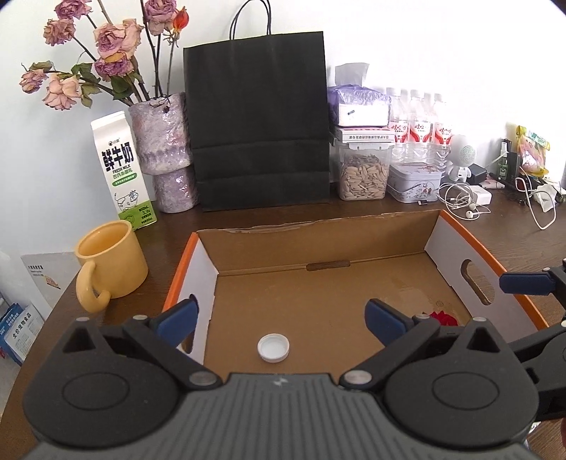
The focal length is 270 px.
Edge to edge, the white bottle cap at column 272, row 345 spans 3.0 cm.
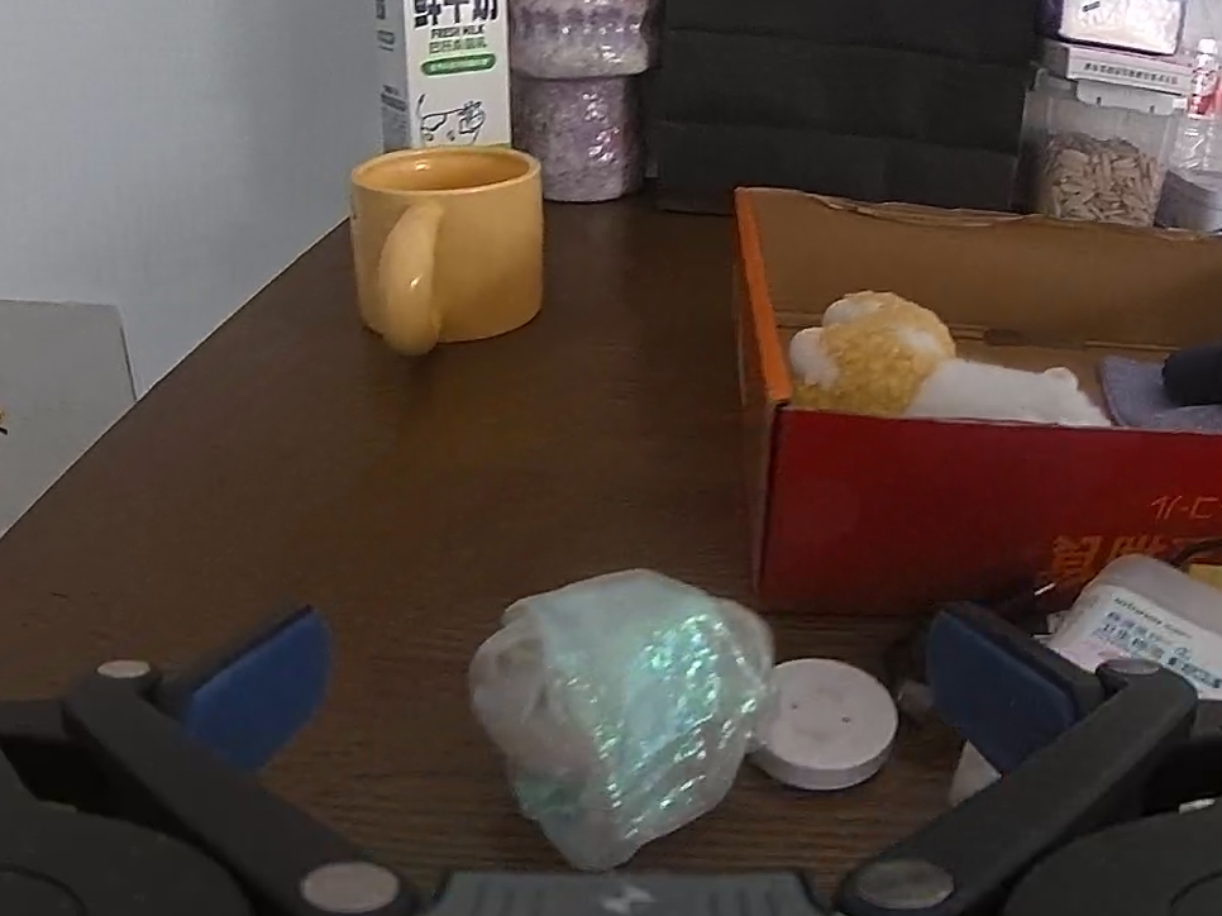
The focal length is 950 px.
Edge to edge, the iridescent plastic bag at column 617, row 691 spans 6.2 cm.
